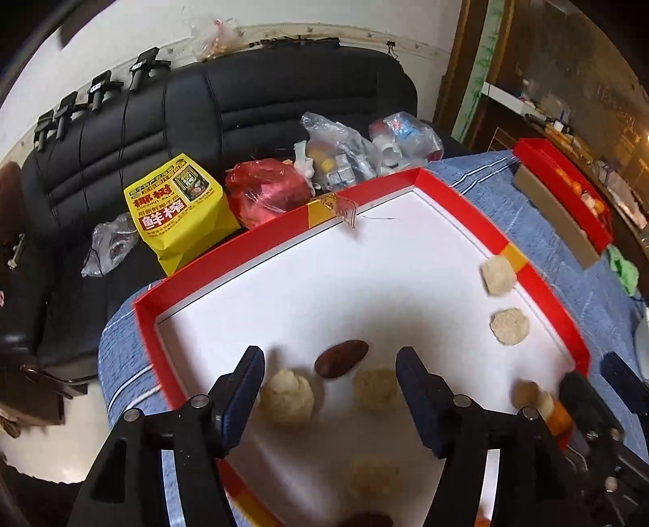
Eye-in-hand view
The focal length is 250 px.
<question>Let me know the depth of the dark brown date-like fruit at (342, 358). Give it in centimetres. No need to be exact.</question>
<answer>13 cm</answer>
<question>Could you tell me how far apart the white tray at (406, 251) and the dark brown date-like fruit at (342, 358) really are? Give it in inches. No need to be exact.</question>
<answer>4 in</answer>
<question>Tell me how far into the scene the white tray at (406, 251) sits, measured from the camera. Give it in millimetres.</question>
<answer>185 mm</answer>
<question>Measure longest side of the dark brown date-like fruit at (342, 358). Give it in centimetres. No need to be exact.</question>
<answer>3 cm</answer>
